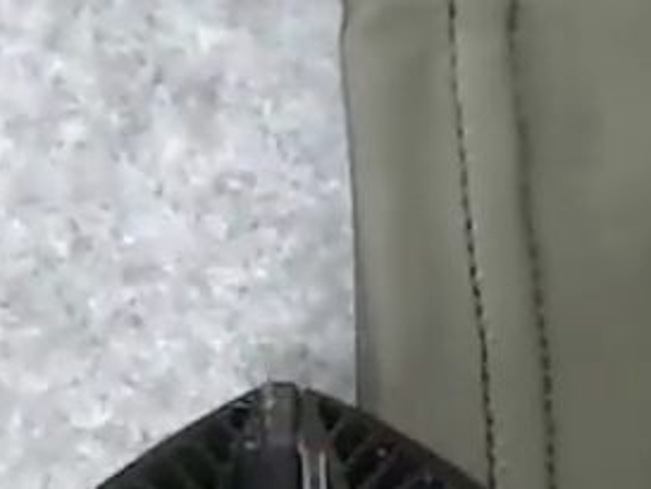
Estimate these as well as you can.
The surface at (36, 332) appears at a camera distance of 12.5 centimetres.
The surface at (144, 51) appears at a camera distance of 12.2 centimetres.
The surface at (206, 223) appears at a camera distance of 12.3 centimetres.
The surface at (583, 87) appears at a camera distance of 11.9 centimetres.
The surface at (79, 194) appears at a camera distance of 12.4 centimetres.
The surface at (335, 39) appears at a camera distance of 12.1 centimetres.
